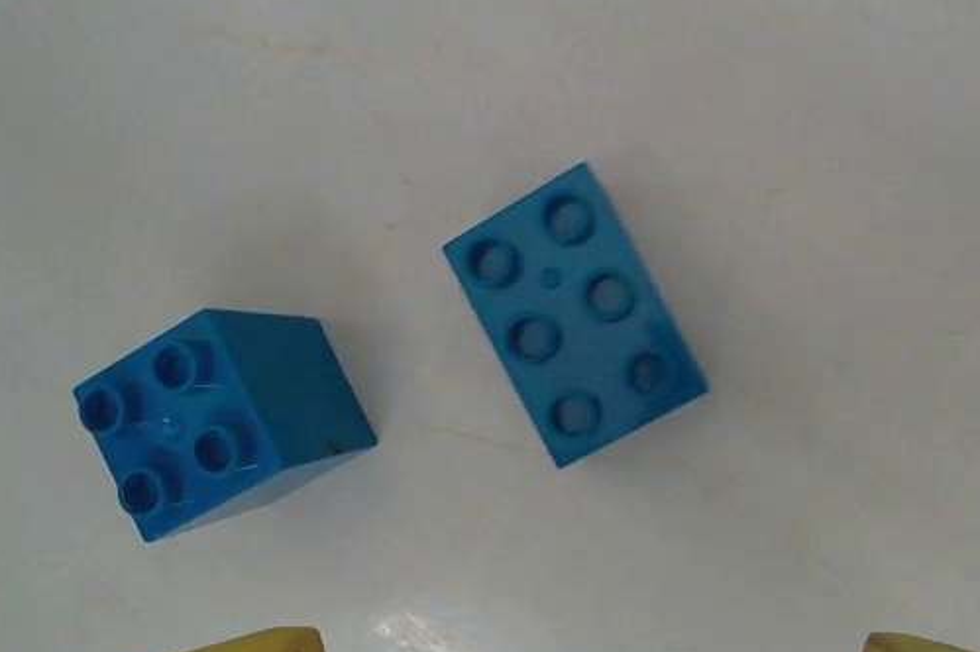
To get to the longer brick at (x=572, y=311), must the square brick at (x=220, y=419) move right or left in the picture? right
The longer brick at (x=572, y=311) wider than 0.02 m? yes
To land on the longer brick at (x=572, y=311), should the square brick at (x=220, y=419) move up or down on screen? up
